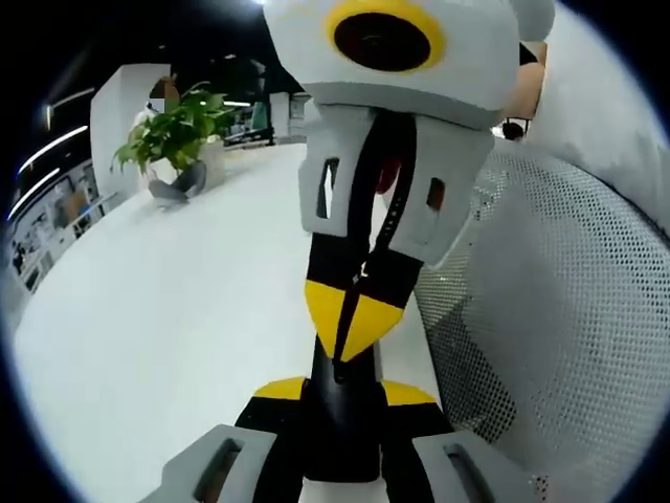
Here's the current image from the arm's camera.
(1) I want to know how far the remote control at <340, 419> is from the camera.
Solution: 9.3cm
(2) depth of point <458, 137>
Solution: 6.7cm
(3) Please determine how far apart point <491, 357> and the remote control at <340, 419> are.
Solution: 13.2cm
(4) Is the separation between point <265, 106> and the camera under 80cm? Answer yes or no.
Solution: no
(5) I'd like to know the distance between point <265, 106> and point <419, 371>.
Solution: 184.5cm
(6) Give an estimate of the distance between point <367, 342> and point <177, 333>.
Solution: 16.3cm
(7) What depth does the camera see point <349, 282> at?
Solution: 9.7cm
